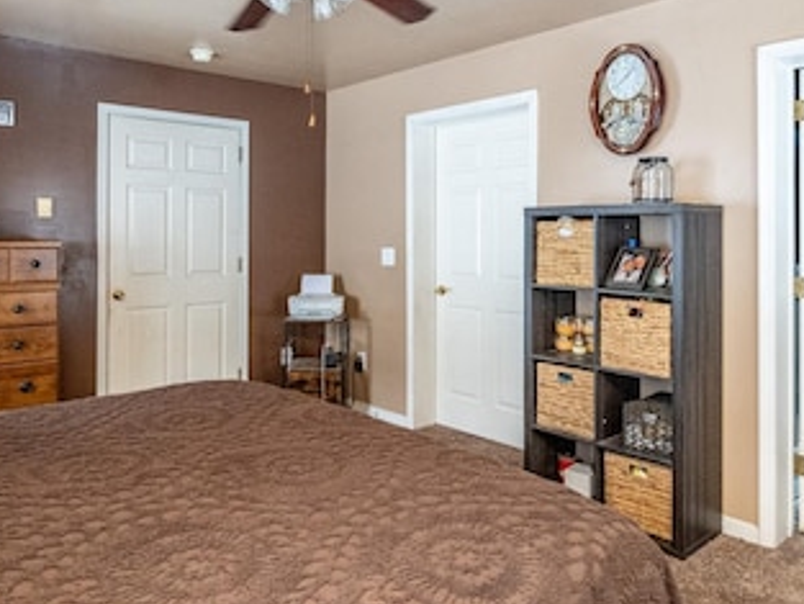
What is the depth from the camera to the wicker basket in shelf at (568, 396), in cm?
310.0
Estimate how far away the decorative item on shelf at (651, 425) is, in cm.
292.4
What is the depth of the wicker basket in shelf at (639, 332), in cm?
284.8
